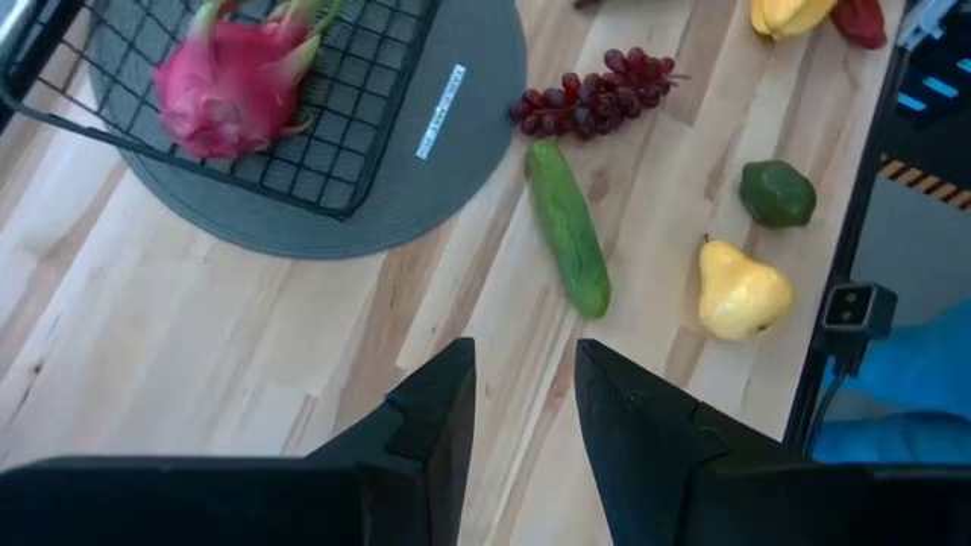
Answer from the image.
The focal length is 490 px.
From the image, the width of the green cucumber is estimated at 1.6 in.
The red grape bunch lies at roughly 17.4 in from the camera.
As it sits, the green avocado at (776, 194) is 1.8 in tall.
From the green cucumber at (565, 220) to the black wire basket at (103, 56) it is 16.1 in.
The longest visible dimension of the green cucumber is 6.3 in.
